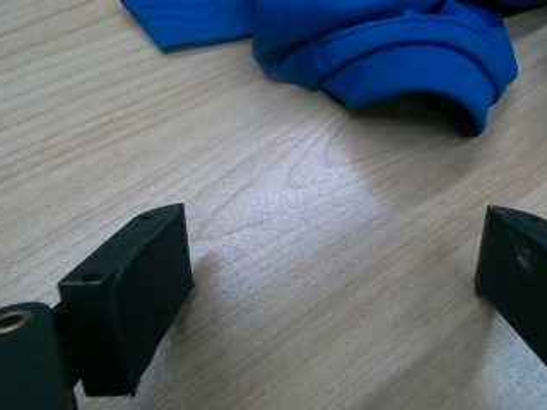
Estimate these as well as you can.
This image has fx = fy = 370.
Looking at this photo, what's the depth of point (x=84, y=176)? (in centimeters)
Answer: 12.3 centimeters
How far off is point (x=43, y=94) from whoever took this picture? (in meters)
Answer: 0.141 meters
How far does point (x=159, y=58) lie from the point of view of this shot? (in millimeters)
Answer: 147 millimeters
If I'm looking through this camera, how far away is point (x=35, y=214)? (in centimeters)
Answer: 11.7 centimeters
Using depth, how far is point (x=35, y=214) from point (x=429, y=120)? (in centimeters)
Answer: 13.1 centimeters
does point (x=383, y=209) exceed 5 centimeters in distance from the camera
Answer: Yep
